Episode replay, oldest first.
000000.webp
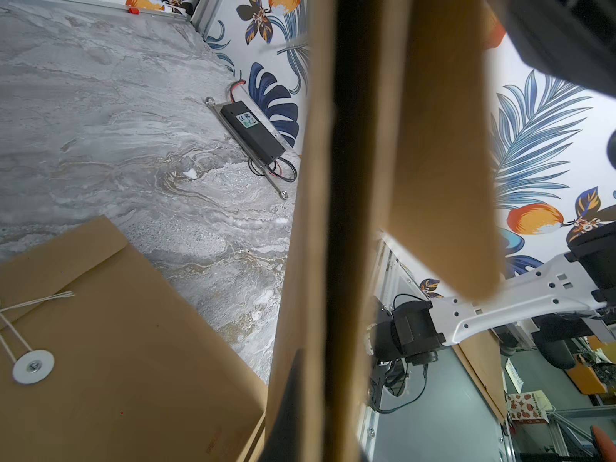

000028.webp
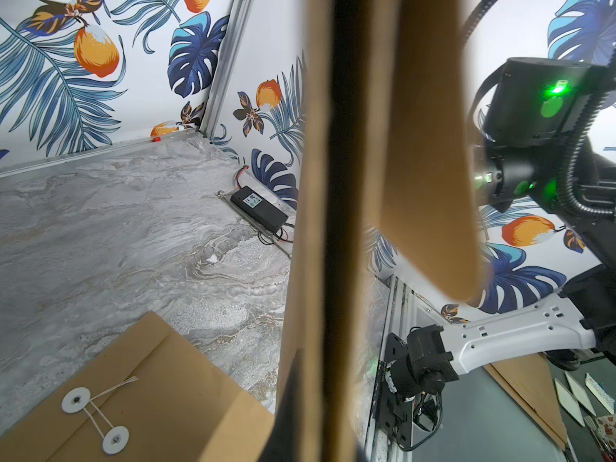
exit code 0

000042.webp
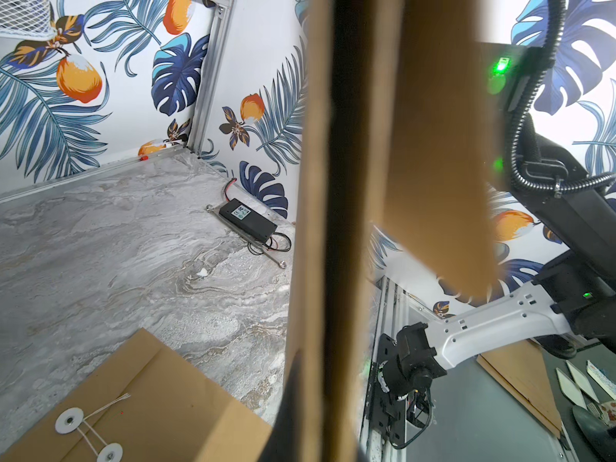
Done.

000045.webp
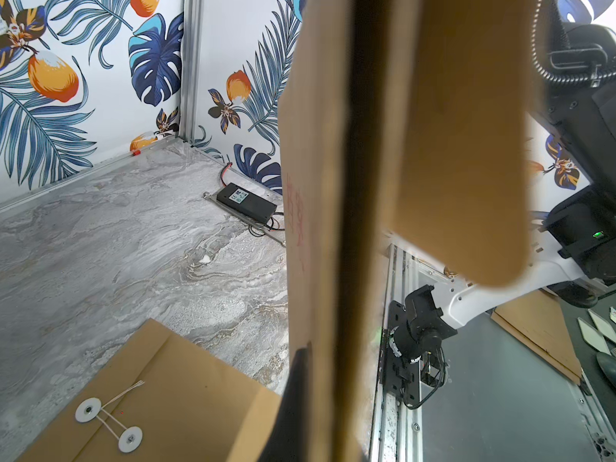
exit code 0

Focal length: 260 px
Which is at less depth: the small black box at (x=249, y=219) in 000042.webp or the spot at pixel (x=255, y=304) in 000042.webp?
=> the spot at pixel (x=255, y=304) in 000042.webp
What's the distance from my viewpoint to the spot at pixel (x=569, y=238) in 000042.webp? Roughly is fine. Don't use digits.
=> twenty-eight centimetres
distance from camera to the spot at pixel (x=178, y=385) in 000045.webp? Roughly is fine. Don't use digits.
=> thirty-eight centimetres
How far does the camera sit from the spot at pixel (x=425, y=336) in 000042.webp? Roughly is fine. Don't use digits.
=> forty-eight centimetres
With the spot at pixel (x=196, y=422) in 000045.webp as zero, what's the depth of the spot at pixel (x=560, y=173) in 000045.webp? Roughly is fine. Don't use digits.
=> seventeen centimetres
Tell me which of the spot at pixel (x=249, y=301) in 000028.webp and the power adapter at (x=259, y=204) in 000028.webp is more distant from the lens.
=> the power adapter at (x=259, y=204) in 000028.webp
